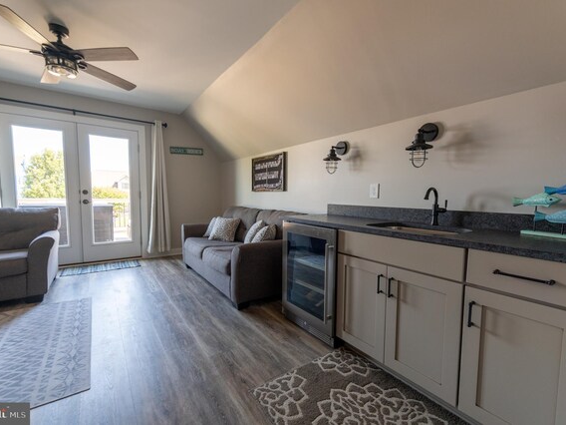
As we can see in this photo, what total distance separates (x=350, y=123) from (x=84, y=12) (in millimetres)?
2281

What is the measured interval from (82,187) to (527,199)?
16.3ft

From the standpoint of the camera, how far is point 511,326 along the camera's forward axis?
1.09 metres

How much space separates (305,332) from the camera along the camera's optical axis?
212 centimetres

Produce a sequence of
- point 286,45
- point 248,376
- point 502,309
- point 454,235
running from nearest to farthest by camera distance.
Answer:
point 502,309 → point 454,235 → point 248,376 → point 286,45

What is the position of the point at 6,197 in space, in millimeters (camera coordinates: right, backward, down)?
(-3634, -3305, -205)

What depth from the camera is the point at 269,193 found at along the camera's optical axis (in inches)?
146

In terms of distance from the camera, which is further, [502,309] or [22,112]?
[22,112]

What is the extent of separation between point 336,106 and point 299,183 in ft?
3.51

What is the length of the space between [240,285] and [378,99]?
79.9 inches

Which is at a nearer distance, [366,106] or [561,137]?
[561,137]

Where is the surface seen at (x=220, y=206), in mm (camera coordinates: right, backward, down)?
(-1261, -5137, -134)

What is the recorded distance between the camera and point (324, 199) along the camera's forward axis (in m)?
2.80

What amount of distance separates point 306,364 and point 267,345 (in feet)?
1.13

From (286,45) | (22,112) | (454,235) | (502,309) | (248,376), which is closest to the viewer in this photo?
(502,309)

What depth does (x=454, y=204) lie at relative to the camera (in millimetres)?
1803

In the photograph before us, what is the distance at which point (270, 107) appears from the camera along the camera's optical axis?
2873 mm

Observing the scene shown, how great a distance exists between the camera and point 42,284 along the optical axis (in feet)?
8.37

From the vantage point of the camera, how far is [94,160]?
12.7ft

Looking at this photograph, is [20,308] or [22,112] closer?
[20,308]

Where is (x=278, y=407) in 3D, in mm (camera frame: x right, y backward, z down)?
(-25, -1363, 1040)

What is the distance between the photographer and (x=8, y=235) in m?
2.80

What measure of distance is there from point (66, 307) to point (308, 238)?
8.02 ft
